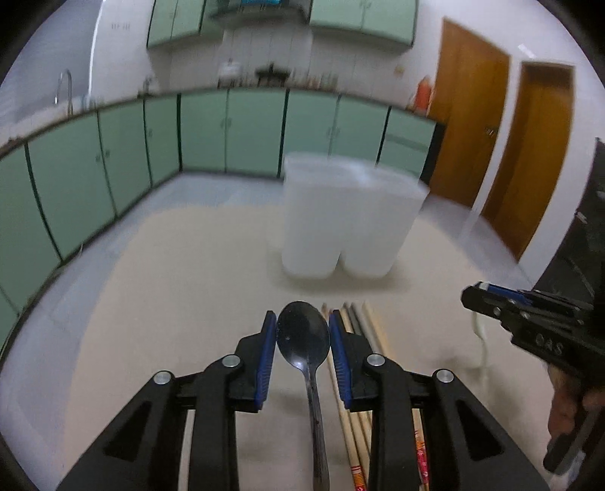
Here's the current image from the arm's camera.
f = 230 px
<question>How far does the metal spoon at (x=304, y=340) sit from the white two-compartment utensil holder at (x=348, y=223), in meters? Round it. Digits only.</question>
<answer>0.14</answer>
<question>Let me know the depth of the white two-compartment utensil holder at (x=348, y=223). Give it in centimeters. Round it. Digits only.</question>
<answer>23</answer>
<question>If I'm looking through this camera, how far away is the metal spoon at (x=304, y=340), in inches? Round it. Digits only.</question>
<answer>5</answer>
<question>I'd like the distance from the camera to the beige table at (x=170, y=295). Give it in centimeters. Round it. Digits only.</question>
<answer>22</answer>
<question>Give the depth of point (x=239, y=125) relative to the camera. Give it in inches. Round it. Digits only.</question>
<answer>61</answer>
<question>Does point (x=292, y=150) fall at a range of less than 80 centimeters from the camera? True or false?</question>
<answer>false</answer>
